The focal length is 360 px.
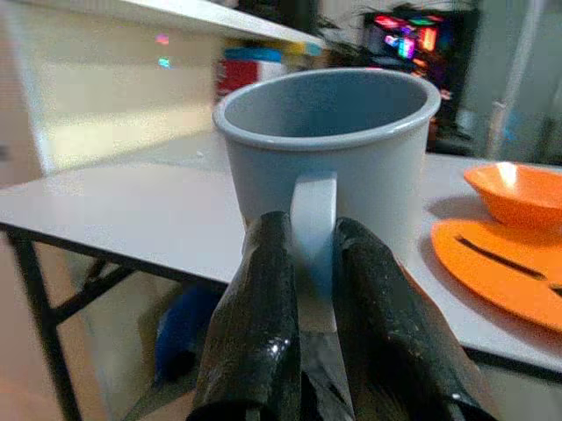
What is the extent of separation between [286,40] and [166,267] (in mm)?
857

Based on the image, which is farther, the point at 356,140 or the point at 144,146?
the point at 144,146

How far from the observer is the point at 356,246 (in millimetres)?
76

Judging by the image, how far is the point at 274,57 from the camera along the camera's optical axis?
1023 millimetres

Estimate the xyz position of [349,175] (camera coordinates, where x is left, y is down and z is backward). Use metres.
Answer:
(-0.019, -0.009, -0.100)

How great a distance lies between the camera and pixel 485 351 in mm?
257

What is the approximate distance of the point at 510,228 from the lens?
0.437 metres

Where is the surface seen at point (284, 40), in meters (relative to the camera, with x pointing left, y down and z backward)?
(-0.009, -0.476, -1.012)

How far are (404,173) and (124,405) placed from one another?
3.320 ft

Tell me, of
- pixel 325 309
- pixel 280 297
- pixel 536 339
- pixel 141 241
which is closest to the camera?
pixel 280 297

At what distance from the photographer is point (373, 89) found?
5.88 inches

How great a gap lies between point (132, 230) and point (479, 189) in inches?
16.94

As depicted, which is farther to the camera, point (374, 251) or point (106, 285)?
point (106, 285)

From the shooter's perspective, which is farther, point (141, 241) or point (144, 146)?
point (144, 146)

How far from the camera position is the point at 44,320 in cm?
58.3

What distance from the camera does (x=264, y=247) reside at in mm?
75

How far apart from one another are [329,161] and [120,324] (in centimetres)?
87.0

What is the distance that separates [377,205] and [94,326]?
82.5 centimetres

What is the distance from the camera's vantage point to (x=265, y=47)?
1.083 meters

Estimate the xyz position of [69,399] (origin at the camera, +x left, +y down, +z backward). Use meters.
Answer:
(0.394, 0.357, -0.660)

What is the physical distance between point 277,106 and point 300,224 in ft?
0.278

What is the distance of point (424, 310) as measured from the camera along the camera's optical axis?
61 mm

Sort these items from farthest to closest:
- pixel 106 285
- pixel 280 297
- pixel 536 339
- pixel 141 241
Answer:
pixel 106 285
pixel 141 241
pixel 536 339
pixel 280 297
